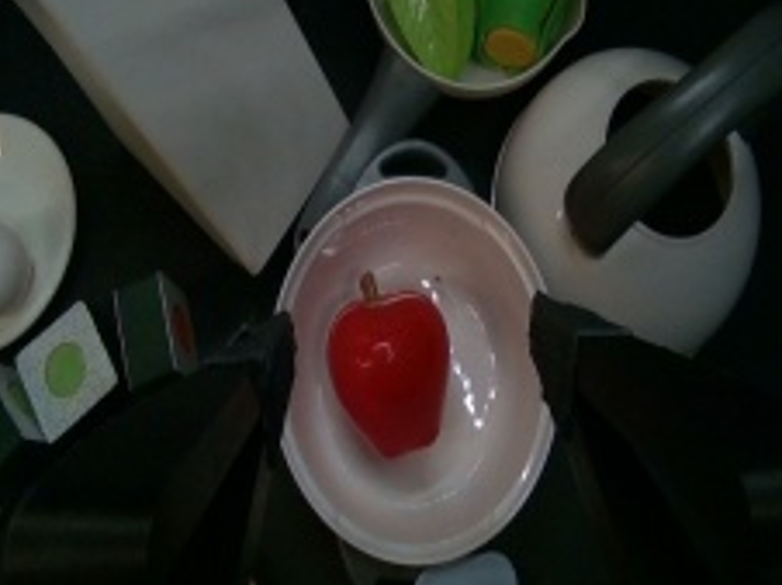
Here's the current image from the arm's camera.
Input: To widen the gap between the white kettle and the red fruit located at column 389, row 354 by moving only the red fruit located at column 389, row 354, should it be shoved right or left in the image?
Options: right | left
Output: left
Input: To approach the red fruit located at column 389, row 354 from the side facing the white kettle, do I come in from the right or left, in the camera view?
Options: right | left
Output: right
